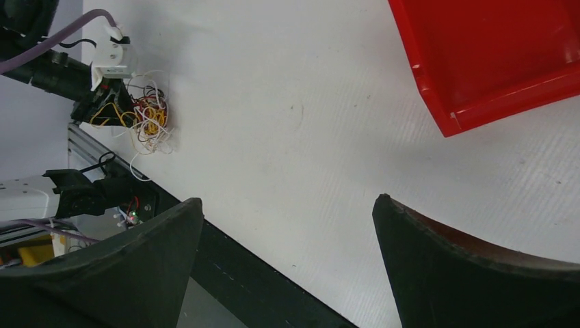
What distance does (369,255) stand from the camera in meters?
0.354

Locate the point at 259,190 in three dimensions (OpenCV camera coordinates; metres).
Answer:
(-0.046, 0.036, 0.434)

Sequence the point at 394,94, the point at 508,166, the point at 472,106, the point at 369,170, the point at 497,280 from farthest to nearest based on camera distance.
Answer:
the point at 369,170 > the point at 394,94 > the point at 508,166 > the point at 472,106 > the point at 497,280

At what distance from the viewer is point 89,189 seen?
0.539m

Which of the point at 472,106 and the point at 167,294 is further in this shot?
the point at 472,106

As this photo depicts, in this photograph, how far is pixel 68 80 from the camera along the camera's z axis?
401 millimetres

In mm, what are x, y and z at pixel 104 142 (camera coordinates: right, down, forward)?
(-429, -56, 675)

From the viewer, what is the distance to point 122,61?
1.302ft

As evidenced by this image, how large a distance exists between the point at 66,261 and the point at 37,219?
1.786 feet

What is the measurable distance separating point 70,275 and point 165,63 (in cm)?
52.6

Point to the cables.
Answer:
[147,118]

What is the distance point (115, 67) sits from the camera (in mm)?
404

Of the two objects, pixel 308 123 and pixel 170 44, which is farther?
pixel 170 44

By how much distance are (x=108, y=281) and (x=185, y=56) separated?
478 millimetres

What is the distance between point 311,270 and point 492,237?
8.58 inches

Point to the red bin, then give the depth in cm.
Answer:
(492, 61), 25.9 cm

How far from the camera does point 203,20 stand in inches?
17.64

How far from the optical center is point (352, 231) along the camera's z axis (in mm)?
361

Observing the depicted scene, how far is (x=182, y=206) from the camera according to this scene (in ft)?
0.416
